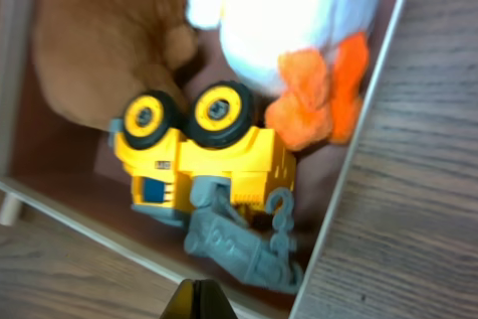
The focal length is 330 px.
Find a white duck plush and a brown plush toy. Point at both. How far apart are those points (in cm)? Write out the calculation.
White duck plush: pixel (292, 40), depth ≈ 13.7 cm
Brown plush toy: pixel (113, 44), depth ≈ 17.1 cm
Difference in the image plane ≈ 8.5 cm
Depth difference = 17.1 - 13.7 = 3.4 cm
Distance = √(difference in the image plane² + depth difference²) = √(8.5² + 3.4²) = 9.2 cm
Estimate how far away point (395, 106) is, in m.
0.18
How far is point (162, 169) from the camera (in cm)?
16.9
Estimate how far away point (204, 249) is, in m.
0.15
